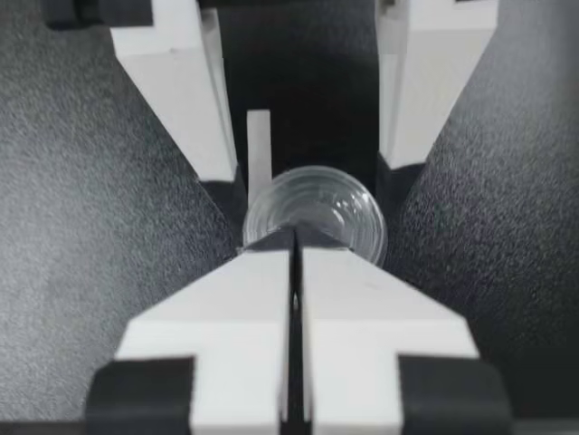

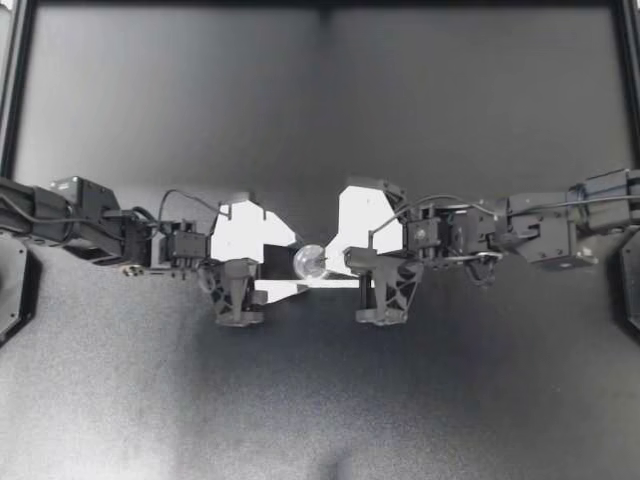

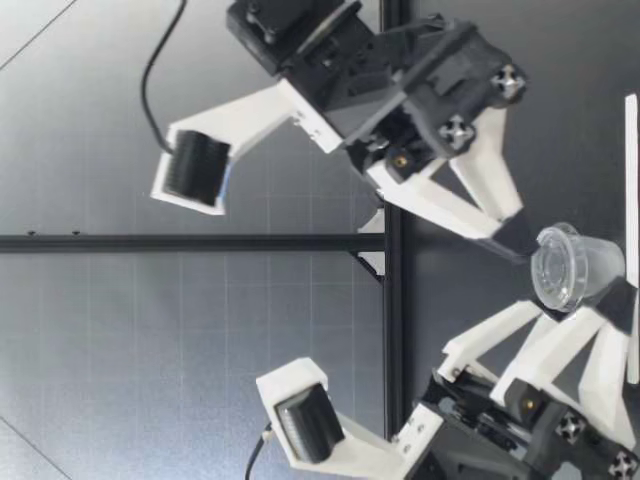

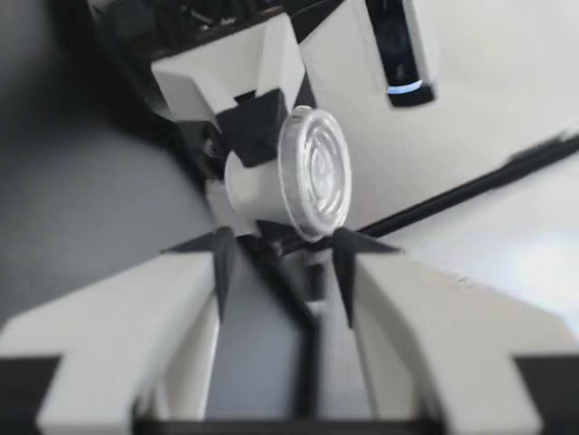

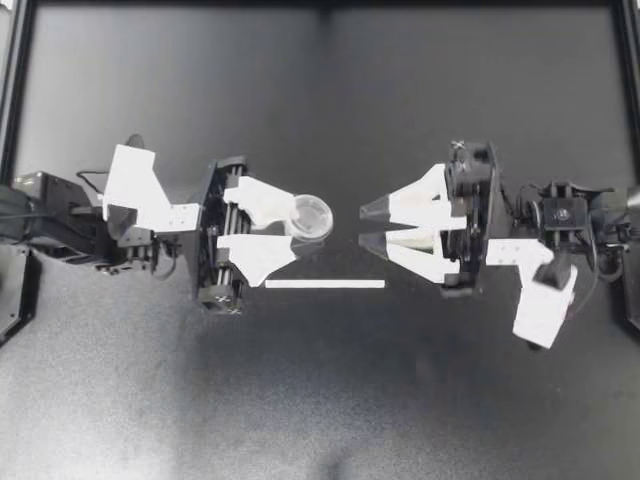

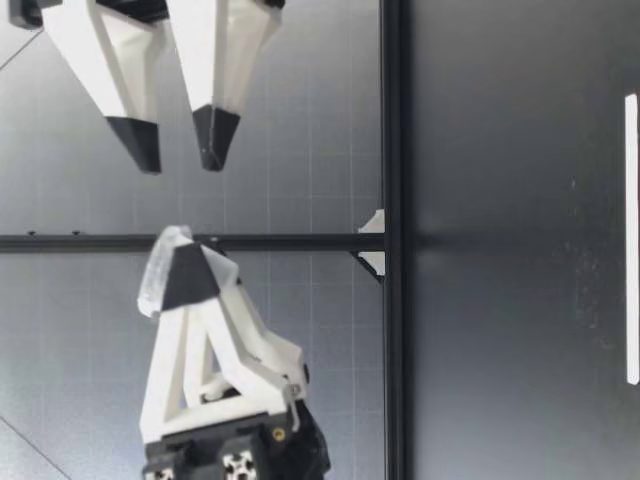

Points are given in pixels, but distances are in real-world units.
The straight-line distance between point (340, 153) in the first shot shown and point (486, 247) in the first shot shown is 63 millimeters.
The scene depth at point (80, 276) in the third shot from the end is 387 millimeters.
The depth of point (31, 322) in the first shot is 206 millimeters.
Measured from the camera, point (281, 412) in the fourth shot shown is 593 millimeters away.
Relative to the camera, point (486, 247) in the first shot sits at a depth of 208 millimeters.
